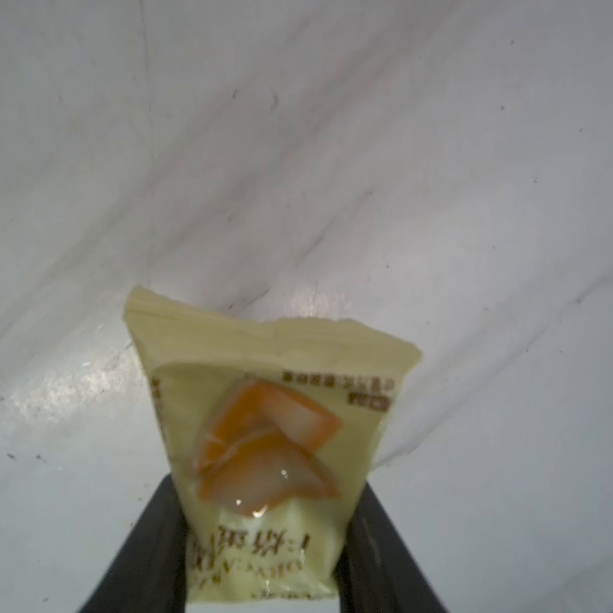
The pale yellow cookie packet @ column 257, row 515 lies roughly 0.028 meters from the fingertips.
